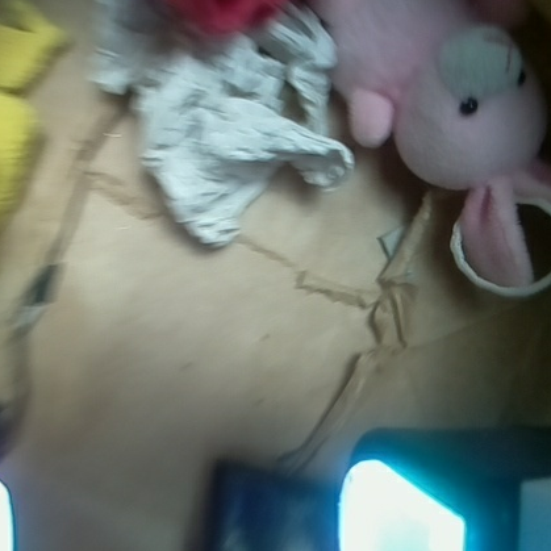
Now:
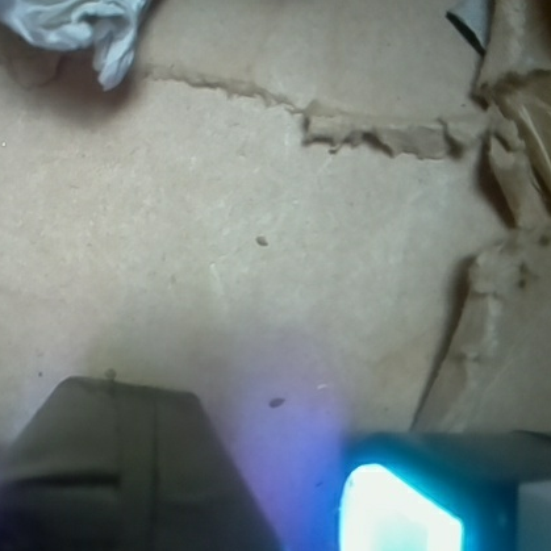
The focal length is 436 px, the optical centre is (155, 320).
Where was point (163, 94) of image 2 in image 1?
[237, 250]
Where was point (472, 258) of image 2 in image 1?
[359, 355]
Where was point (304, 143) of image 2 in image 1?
[296, 287]
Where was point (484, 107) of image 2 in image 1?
[382, 287]
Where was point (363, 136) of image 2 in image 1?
[324, 290]
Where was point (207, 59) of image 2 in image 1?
[261, 238]
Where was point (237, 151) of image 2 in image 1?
[265, 285]
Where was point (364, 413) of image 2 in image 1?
[297, 413]
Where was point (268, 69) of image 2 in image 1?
[288, 249]
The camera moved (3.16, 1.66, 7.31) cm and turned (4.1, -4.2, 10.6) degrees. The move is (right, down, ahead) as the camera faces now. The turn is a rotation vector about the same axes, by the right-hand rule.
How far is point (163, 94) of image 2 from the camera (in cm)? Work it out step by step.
Same point in image 1: (237, 250)
Lens distortion: small
Without the rotation = (237, 250) rotated by (-4.1, 4.2, -10.6) degrees = (258, 264)
Disparity in y = 264 − 94 = 170 px
Pixels from centre = 264 − 320 = -56 px
Depth = (focal length × move down − pixels from centre × move ahead) ÷ disparity = (436 × 1.66 − (-56) × 7.31) ÷ 170 = (723.76 − (-409.36)) ÷ 170 = 1133.12 ÷ 170 = 6.7 cm
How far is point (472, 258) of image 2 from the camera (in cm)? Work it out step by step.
Same point in image 1: (359, 355)
Lens distortion: too large to triangulate
Estimated depth ≈ 6.1 cm
